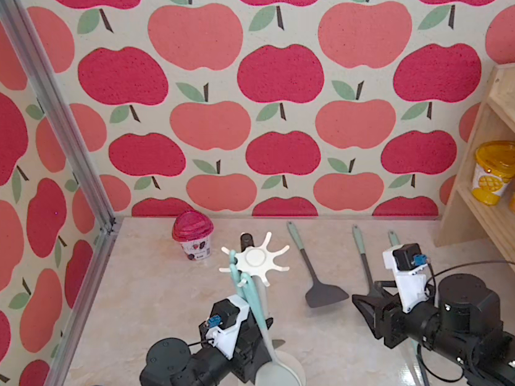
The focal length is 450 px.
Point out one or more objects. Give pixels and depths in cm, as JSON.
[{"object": "yellow mango cup", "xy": [498, 161], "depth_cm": 90.9}, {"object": "pink lid yogurt cup", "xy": [191, 230], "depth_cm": 107.2}]
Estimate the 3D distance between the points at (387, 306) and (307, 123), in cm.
57.6
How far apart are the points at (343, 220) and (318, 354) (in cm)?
42.0
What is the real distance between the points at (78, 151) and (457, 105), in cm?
89.2
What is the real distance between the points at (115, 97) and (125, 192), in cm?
28.0
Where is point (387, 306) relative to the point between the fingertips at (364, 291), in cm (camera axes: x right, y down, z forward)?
2.0, 1.5, -8.6
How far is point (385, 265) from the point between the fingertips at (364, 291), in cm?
10.3
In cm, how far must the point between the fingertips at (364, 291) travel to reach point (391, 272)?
10.6
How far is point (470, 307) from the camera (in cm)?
53.4
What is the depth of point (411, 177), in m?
1.19
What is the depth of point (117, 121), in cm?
104.5
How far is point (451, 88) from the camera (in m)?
1.00
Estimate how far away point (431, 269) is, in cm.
60.5
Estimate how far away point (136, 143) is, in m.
1.09
